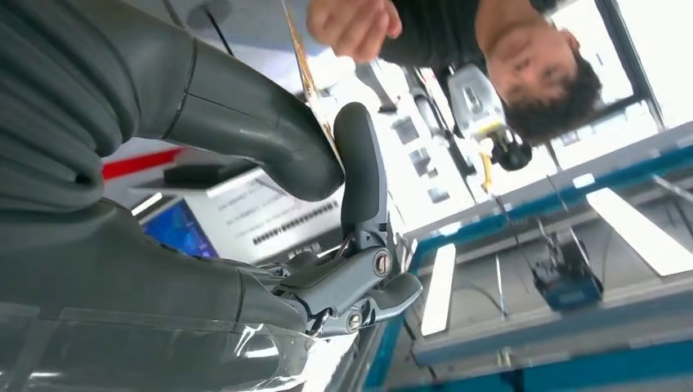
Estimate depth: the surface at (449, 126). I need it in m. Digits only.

1.95

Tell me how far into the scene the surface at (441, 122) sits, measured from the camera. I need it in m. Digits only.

1.96

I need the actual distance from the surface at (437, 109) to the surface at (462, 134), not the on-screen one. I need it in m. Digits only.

0.22

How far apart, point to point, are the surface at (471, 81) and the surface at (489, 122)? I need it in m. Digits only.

0.23

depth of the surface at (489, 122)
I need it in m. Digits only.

1.77

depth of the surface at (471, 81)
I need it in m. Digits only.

1.78

